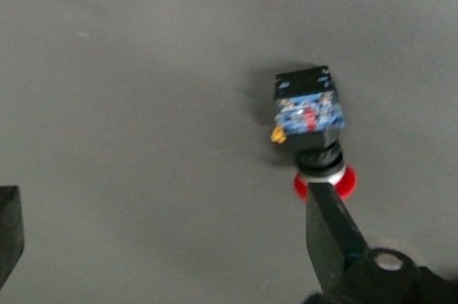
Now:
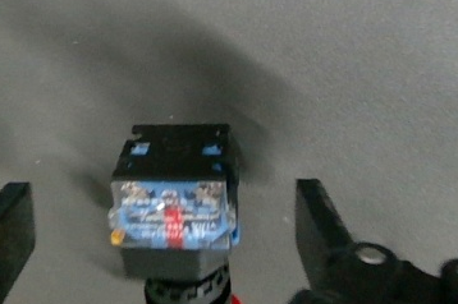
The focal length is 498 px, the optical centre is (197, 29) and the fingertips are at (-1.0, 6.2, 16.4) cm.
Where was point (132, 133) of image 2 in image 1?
[276, 78]
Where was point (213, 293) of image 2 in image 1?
[334, 153]
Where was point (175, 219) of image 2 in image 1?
[310, 115]
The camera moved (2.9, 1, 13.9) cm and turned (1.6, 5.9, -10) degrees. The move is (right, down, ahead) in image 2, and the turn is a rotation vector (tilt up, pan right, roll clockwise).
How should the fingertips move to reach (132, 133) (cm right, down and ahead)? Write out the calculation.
In image 1: (276, 78)
Lens distortion: small
Corrected for the turn = (276, 78) rotated by (-1.6, -5.9, 10) degrees = (214, 100)
Disparity in x = 214 − 132 = 82 px
Pixels from centre = 214 − 197 = 17 px
Depth = (focal length × move right − pixels from centre × move ahead) ÷ disparity = (498 × 2.9 − 17 × 13.9) ÷ 82 = (1444.2 − 236.3) ÷ 82 = 1207.9 ÷ 82 = 14.7 cm
Right of the camera = (x − centre x) × depth ÷ focal length = (132 − 197) × 14.7 ÷ 498 = -1.9 cm
Down from the camera = (y − centre y) × depth ÷ focal length = (133 − 29) × 14.7 ÷ 498 = 3.1 cm
From the fingertips = (right, down, depth) − fingertips = (-1.9, 3.1, 14.7) − (-1.0, 6.2, 16.4) = (-0.9, -3.1, -1.7) cm
Between the fingers? no
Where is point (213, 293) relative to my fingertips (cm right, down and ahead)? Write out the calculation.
In image 1: (334, 153)
Lens distortion: small
Corrected for the turn = (334, 153) rotated by (-1.6, -5.9, 10) degrees = (257, 182)
Disparity in y = 182 − 293 = -111 px
Pixels from centre = 182 − 29 = 153 px
Depth = (focal length × move down − pixels from centre × move ahead) ÷ disparity = (498 × 1 − 153 × 13.9) ÷ (-111) = (498 − 2126.7) ÷ (-111) = -1628.7 ÷ (-111) = 14.7 cm
Right of the camera = (x − centre x) × depth ÷ focal length = (213 − 197) × 14.7 ÷ 498 = 0.5 cm
Down from the camera = (y − centre y) × depth ÷ focal length = (293 − 29) × 14.7 ÷ 498 = 7.8 cm
From the fingertips = (right, down, depth) − fingertips = (0.5, 7.8, 14.7) − (-1.0, 6.2, 16.4) = (1.5, 1.6, -1.7) cm
Between the fingers? maybe
